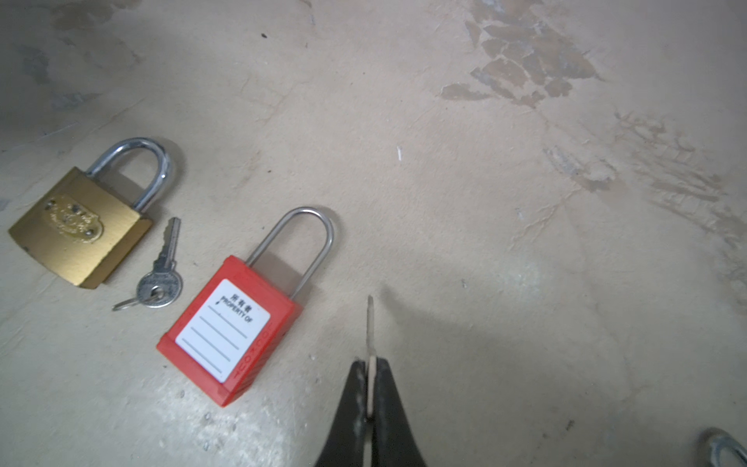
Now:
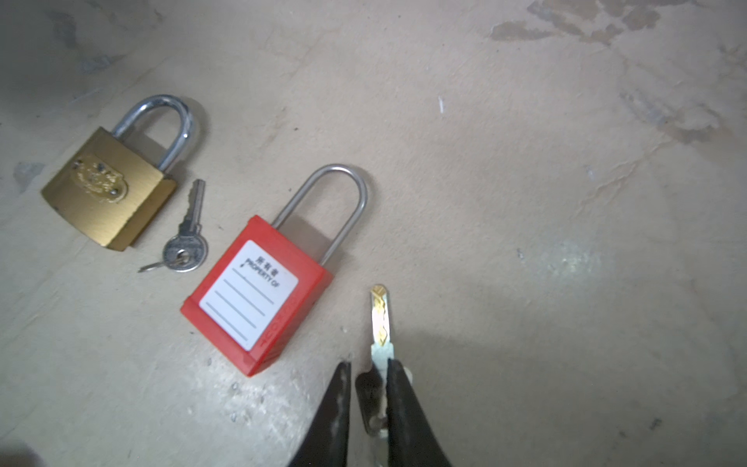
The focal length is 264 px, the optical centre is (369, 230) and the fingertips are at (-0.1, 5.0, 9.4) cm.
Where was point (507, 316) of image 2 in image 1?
[454, 339]
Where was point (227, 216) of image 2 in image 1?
[202, 252]
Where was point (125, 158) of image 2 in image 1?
[101, 199]
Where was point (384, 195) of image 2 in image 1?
[349, 233]
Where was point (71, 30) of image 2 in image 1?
[42, 66]
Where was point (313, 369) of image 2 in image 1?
[283, 395]
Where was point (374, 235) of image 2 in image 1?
[340, 269]
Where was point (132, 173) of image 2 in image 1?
[108, 214]
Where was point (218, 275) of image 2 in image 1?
[193, 312]
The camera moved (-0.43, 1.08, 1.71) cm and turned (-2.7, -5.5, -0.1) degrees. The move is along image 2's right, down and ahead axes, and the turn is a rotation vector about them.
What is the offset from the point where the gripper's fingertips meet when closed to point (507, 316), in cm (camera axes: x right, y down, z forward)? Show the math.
Same point in image 1: (454, 339)
Lens distortion: small
With the camera's turn undone = (454, 339) rotated by (2.7, 5.5, 0.1) degrees = (481, 329)
Parallax in x = 481 - 507 = -26 px
Pixels from centre = 481 - 369 = 112 px
Depth = (focal length × move right - pixels from centre × move ahead) / parallax = (264 × (-0.43) - 112 × 1.71) / (-26) = (-113.52 - 191.52) / (-26) = -305.04 / (-26) = 11.7 cm
Right of the camera ≈ 6.1 cm
Down from the camera ≈ 3.6 cm
Offset = (right, down, depth) - fingertips = (6.1, 3.6, 11.7) - (-0.1, 5.0, 9.4) = (6.2, -1.4, 2.3) cm
Would closing now pinch that exact spot? no
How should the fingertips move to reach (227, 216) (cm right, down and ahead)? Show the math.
Same point in image 1: (202, 252)
Lens distortion: small, but non-square pixels can throw off triangulation
Estimated depth ≈ 13.0 cm
Right of the camera = (x - centre x) × depth / focal length = (227 - 369) × 13.0 / 264 = -7.0 cm
Down from the camera = (y - centre y) × depth / focal length = (216 - 230) × 13.0 / 264 = -0.7 cm
Offset = (right, down, depth) - fingertips = (-7.0, -0.7, 13.0) - (-0.1, 5.0, 9.4) = (-6.9, -5.7, 3.6) cm
Would closing now pinch that exact spot? no
